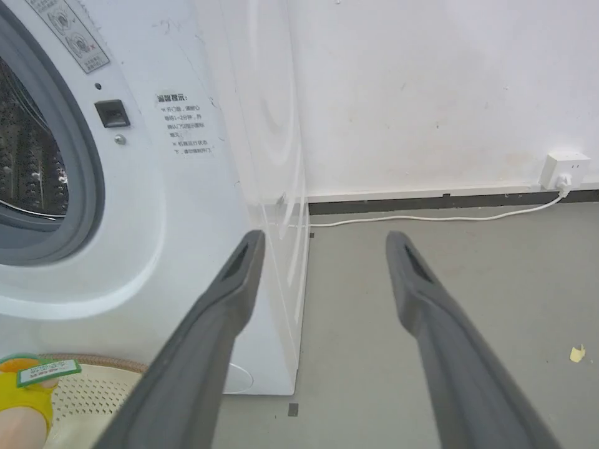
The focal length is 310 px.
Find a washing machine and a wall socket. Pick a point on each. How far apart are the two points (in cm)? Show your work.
Washing machine: pixel (110, 133), depth ~ 26.0 cm
Wall socket: pixel (568, 163), depth ~ 77.2 cm
Offset in the image plane ~ 83.9 cm
Depth offset = 77.2 - 26.0 = 51.2 cm
Total distance = sqrt(offset in the image plane**2 + depth offset**2) = sqrt(83.9**2 + 51.2**2) = 98.3 cm
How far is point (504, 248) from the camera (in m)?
0.74
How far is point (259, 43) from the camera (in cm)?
35.1
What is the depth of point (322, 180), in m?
0.86
